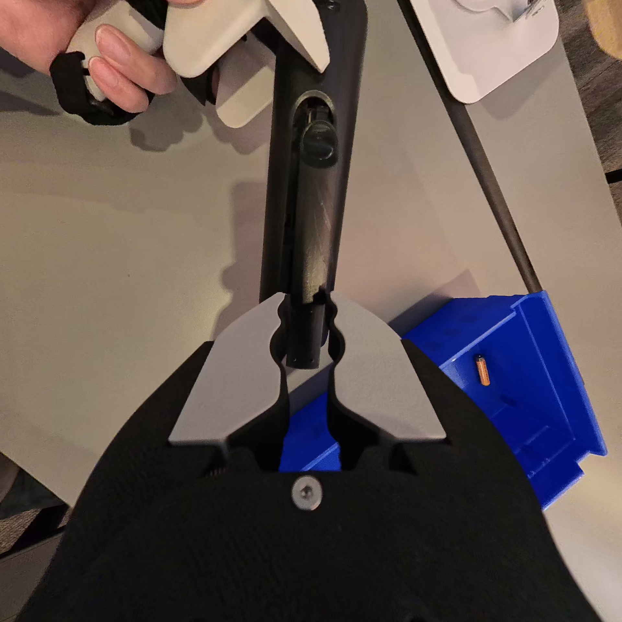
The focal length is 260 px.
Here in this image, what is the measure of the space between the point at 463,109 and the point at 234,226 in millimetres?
294

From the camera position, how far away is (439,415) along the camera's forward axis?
0.069 meters

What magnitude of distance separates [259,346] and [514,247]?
1.289 ft

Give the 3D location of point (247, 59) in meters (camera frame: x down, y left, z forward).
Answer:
(-0.147, 0.037, 0.152)

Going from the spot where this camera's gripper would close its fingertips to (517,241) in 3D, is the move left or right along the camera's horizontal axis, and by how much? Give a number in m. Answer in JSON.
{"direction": "right", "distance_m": 0.272}

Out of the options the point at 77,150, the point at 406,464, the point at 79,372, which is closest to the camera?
the point at 406,464

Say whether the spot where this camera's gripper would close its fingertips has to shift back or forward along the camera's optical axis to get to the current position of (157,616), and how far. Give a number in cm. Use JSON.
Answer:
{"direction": "back", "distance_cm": 10.8}

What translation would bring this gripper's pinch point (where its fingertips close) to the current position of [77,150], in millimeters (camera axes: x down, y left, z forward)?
(-134, 203, 83)

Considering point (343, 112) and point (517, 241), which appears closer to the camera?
point (343, 112)

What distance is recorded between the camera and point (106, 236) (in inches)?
9.53

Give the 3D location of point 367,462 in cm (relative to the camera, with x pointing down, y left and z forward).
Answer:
(3.4, -1.3, 5.8)

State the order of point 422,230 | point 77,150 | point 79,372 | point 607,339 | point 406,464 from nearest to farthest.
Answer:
point 406,464 < point 77,150 < point 79,372 < point 422,230 < point 607,339

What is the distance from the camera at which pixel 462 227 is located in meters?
0.322

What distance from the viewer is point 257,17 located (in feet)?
0.359

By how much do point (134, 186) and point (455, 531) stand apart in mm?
312

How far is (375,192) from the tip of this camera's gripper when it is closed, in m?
0.207

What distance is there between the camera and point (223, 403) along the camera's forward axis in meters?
0.072

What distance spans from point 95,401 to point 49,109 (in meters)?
0.264

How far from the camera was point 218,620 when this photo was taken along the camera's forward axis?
37 millimetres

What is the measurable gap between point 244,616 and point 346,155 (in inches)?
6.29

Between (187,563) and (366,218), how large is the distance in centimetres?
30.2

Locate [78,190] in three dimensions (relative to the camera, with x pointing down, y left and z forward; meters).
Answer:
(-0.107, 0.207, 0.232)

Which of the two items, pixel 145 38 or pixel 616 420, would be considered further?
pixel 616 420

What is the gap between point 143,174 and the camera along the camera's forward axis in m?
0.242

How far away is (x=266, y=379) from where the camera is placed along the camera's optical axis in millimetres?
80

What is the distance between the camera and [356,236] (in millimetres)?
295
